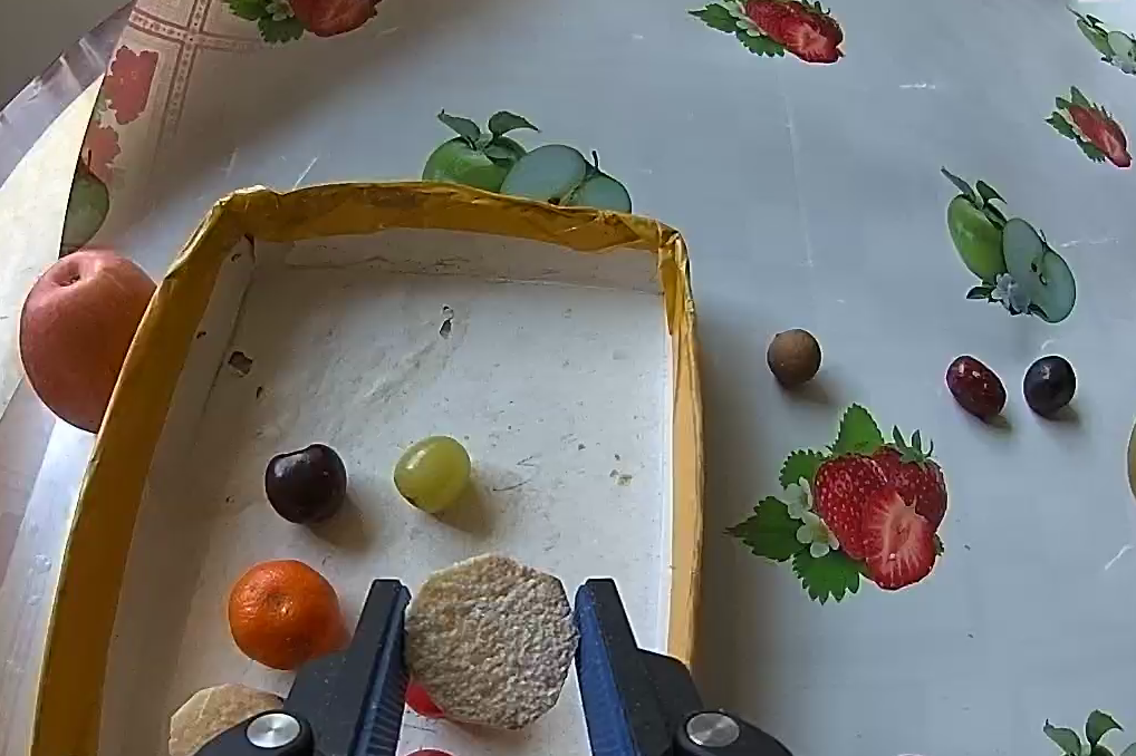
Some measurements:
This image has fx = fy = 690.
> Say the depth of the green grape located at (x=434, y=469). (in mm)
about 226 mm
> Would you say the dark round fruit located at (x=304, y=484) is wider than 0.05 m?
no
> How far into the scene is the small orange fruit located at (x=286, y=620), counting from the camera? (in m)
about 0.196 m
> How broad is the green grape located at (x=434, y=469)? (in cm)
about 2.6 cm
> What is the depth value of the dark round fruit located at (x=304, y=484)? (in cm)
about 22.5 cm
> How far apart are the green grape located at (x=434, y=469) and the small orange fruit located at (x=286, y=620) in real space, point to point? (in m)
about 0.069 m
